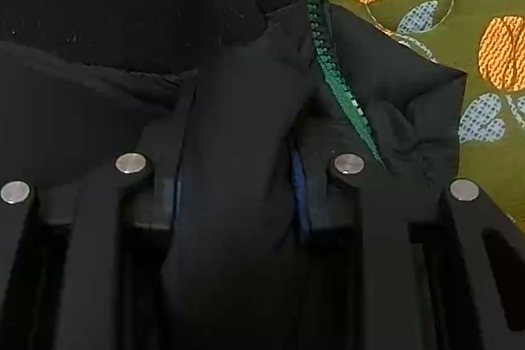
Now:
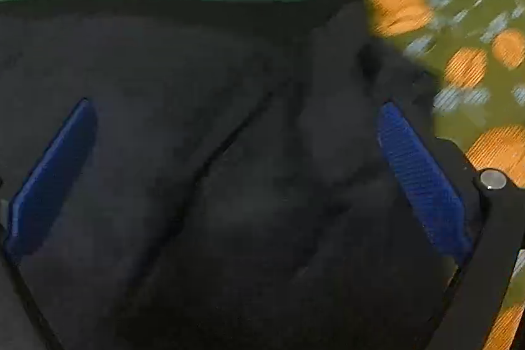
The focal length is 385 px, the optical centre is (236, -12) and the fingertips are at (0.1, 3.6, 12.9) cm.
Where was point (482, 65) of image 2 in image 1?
out of view
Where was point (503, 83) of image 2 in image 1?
out of view
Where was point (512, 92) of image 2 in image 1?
out of view
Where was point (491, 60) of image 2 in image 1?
out of view
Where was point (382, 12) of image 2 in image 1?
out of view
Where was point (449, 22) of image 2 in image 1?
out of view
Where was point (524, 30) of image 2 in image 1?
out of view
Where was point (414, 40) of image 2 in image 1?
[413, 7]
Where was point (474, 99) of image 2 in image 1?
out of view
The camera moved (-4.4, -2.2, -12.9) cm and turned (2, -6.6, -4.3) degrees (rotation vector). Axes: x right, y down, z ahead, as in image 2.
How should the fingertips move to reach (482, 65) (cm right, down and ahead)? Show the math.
In image 1: out of view, so can't triangulate
Depth by eye ~ 22.8 cm
Right of the camera ~ 17.5 cm
Down from the camera ~ 5.5 cm
Offset = (right, down, depth) - fingertips = (17.5, 5.5, 22.8) - (0.1, 3.6, 12.9) = (17.4, 1.9, 9.9) cm
Would closing now pinch that exact spot? no
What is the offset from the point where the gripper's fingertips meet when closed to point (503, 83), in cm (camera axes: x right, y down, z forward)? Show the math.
In image 1: out of view, so can't triangulate
Depth by eye ~ 21.3 cm
Right of the camera ~ 18.5 cm
Down from the camera ~ 6.6 cm
Offset = (right, down, depth) - fingertips = (18.5, 6.6, 21.3) - (0.1, 3.6, 12.9) = (18.4, 3.0, 8.4) cm
Would closing now pinch that exact spot? no
